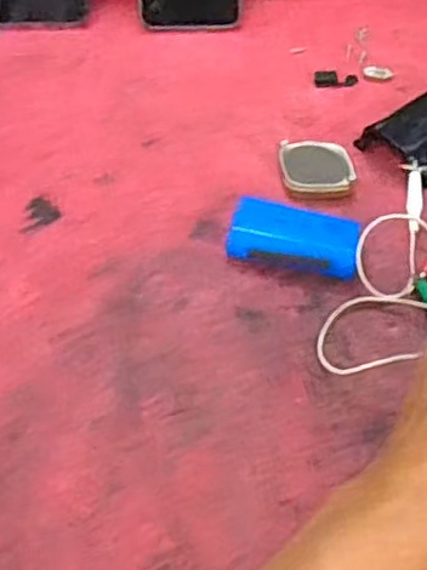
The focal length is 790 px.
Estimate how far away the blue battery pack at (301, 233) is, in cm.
40.5
